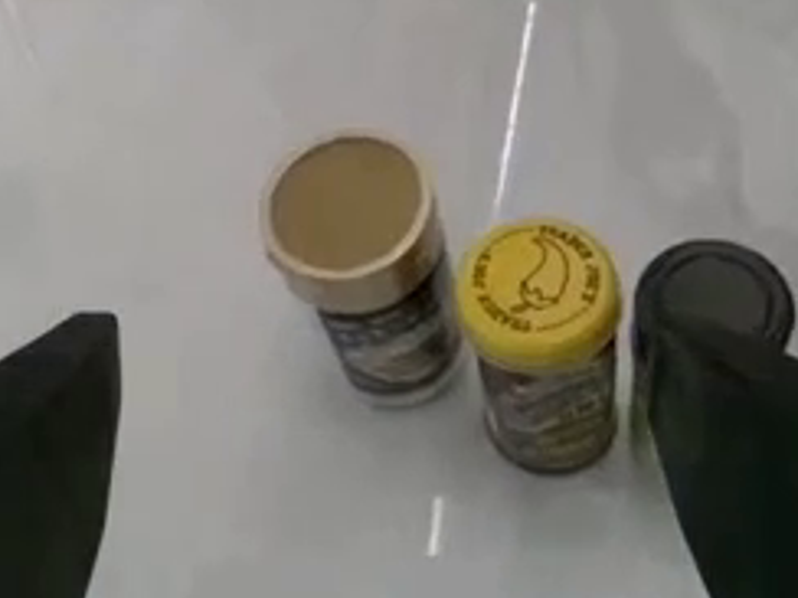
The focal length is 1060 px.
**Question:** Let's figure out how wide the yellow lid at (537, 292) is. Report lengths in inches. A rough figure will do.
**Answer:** 2 in

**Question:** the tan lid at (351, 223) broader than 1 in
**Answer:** Yes

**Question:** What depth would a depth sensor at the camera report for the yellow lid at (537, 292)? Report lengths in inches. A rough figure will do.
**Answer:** 12 in

